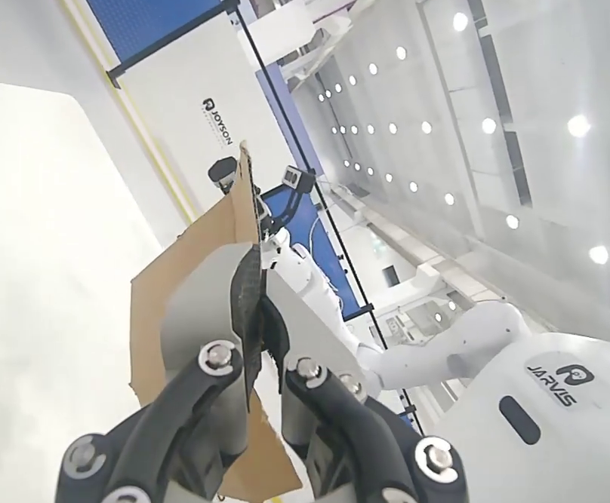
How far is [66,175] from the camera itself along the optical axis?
52.8cm

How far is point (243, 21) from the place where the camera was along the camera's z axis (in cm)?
273.8

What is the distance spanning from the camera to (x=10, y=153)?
1.375ft

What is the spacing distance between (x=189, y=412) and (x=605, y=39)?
4.99 metres

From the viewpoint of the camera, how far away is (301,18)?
489.5 centimetres

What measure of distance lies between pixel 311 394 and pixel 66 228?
0.51 metres

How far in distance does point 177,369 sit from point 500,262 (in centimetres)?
694.6

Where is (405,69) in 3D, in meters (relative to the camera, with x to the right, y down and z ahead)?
(1.689, -3.063, 6.424)

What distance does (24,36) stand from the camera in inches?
69.73

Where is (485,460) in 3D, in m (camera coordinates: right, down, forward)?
(0.213, 0.245, 0.424)

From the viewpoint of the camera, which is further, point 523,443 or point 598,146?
point 598,146

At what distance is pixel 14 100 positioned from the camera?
47.1 cm

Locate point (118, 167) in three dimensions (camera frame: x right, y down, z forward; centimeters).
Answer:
(-120.3, -55.3, 224.5)

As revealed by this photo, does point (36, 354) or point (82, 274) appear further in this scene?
point (82, 274)

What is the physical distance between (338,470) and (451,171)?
22.984 ft

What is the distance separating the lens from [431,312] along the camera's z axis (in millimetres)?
6652

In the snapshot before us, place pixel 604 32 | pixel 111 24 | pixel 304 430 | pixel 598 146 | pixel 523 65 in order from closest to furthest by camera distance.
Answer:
pixel 304 430 < pixel 111 24 < pixel 604 32 < pixel 598 146 < pixel 523 65

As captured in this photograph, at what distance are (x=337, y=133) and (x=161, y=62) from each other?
5.56 meters

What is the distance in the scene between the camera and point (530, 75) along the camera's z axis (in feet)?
14.93

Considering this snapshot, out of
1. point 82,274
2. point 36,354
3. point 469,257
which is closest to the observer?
point 36,354

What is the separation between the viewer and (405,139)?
7203 millimetres

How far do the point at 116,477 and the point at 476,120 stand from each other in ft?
20.97

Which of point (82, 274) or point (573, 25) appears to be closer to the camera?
point (82, 274)
